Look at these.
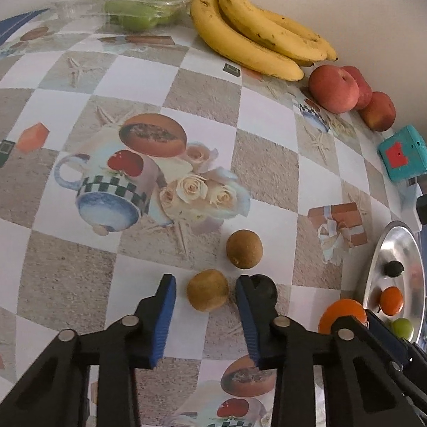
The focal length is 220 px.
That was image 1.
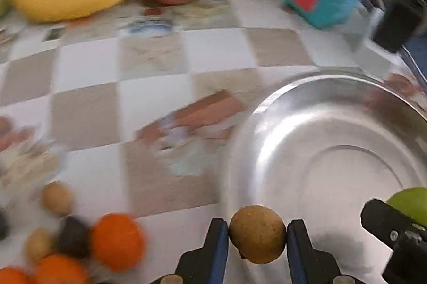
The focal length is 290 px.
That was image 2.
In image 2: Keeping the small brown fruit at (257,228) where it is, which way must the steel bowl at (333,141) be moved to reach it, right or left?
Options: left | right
left
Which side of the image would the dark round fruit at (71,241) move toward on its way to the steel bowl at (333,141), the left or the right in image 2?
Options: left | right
right
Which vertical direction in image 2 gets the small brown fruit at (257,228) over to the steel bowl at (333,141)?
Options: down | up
up
